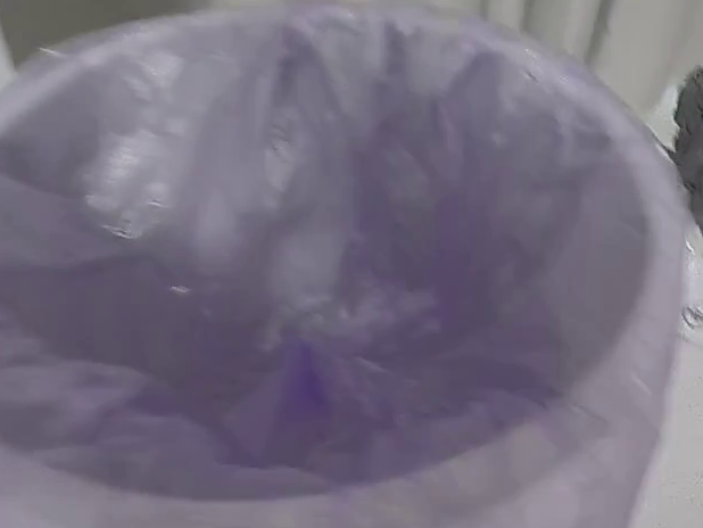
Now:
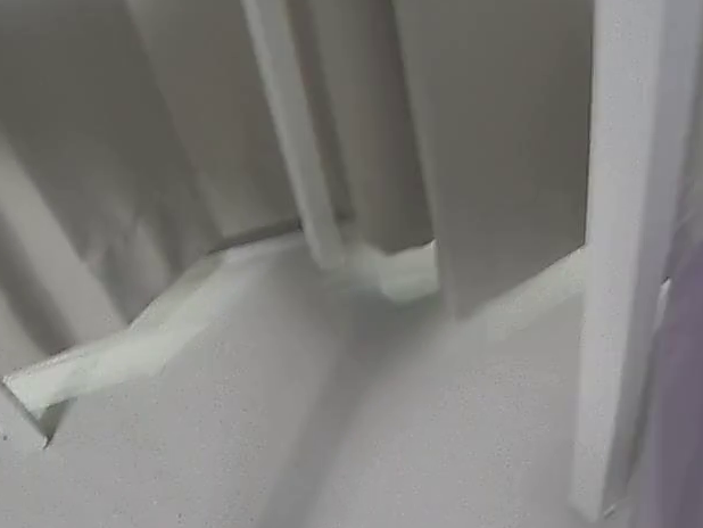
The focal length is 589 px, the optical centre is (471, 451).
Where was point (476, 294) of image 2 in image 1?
hidden
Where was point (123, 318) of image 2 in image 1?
out of view
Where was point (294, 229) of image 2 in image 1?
out of view
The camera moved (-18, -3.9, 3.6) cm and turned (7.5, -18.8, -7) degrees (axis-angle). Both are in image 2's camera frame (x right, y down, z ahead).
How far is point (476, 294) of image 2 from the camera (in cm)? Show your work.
In image 1: hidden, so can't triangulate
Depth by eye ≈ 47.4 cm
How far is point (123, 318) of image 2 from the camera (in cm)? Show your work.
In image 1: out of view, so can't triangulate
Depth by eye ≈ 51.0 cm
